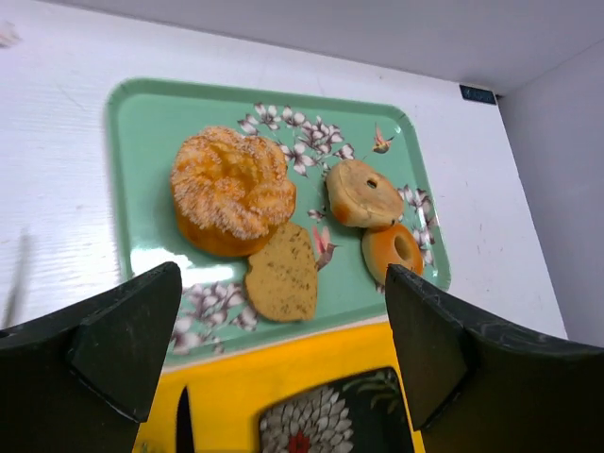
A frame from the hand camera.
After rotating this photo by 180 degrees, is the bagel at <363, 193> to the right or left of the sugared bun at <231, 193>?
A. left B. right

A.

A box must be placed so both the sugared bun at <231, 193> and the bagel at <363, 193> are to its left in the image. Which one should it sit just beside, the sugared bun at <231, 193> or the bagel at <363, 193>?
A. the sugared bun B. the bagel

B.

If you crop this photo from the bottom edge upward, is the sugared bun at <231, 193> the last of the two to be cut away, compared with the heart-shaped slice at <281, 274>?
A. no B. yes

B.

